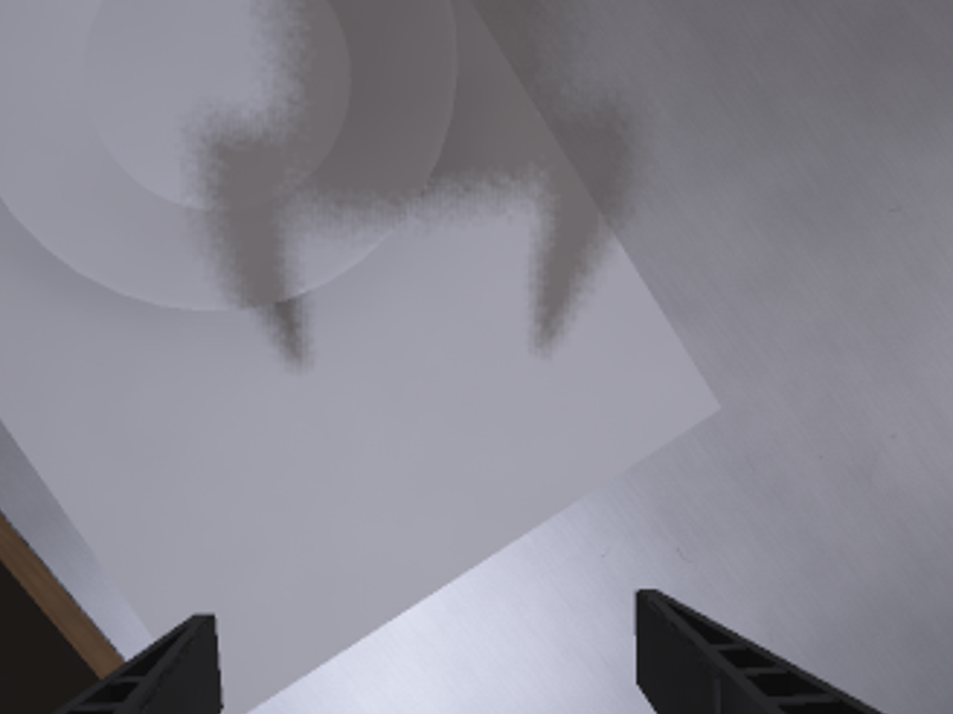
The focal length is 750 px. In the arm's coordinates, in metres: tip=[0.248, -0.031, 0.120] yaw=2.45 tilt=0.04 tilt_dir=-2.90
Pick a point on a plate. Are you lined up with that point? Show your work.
Plate: pixel (204, 71)
Spot straight below the gripper: (411, 509)
Error right in the picture: about -0.059 m
Error up in the picture: about 0.151 m
Picture right, in the arm's axes = (cos(yaw), sin(yaw)) = (cos(2.45), sin(2.45)) = (-0.770, 0.638)
Picture up, in the arm's axes = (-sin(yaw), cos(yaw)) = (-0.638, -0.770)
Move = error right * picture right + error up * picture up = -0.059 * (-0.770, 0.638) + 0.151 * (-0.638, -0.770) = (-0.051, -0.154) m
New position = tip + move = (0.248, -0.031) + (-0.051, -0.154) = (0.197, -0.185) m
Length of the move = sqrt((-0.051)^2 + (-0.154)^2) = 0.162 m
Lined up (within 0.02 m)? 0.162 >= 0.02, so no
